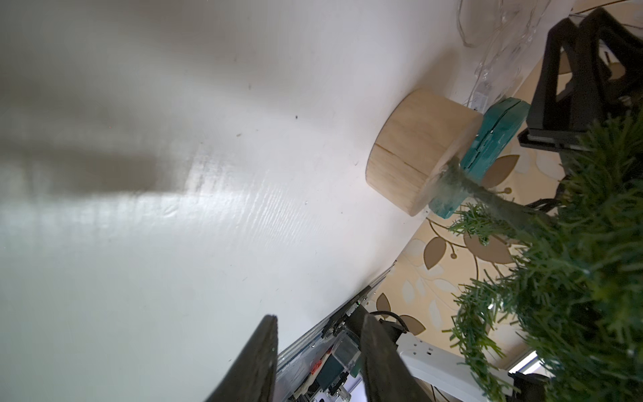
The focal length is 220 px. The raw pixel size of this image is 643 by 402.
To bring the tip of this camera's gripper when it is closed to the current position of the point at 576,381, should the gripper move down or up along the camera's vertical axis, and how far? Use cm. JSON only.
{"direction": "down", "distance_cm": 4.8}

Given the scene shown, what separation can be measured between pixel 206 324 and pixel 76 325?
7.9 centimetres

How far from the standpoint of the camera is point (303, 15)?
0.281 feet

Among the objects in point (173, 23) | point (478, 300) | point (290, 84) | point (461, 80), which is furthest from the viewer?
point (461, 80)

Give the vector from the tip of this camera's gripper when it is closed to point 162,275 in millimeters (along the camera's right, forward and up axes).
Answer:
(-77, 14, 16)

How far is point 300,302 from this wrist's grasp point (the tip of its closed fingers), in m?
0.201

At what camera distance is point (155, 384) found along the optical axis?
0.158 m

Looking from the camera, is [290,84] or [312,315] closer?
[290,84]

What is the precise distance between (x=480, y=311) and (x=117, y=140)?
25.2cm

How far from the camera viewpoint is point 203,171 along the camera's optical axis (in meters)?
0.093

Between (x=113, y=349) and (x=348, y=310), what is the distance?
0.496 m

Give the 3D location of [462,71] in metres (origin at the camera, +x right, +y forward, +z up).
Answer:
(0.147, 0.232, 0.125)

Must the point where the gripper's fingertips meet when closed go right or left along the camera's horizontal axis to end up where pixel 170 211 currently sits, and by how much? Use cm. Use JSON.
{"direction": "left", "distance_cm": 6.3}

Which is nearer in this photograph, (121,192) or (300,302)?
(121,192)

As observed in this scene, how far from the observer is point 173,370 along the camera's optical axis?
6.45 inches

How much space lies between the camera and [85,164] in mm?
66

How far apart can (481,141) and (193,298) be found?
1.677 ft

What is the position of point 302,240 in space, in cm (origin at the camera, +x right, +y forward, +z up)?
(-1.5, 19.2, -3.2)

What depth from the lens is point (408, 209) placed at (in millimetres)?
179

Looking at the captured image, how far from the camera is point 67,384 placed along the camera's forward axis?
0.345 feet

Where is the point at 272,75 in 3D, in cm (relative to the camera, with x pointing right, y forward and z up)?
(-2.0, 9.0, 4.7)

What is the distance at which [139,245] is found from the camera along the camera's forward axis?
0.303ft

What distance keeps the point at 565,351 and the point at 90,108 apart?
9.62 inches

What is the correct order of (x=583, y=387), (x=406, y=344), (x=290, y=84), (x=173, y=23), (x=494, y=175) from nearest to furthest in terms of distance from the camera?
1. (x=173, y=23)
2. (x=290, y=84)
3. (x=583, y=387)
4. (x=406, y=344)
5. (x=494, y=175)

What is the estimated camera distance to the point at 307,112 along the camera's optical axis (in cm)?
11.4

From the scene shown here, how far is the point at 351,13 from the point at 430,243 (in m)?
0.774
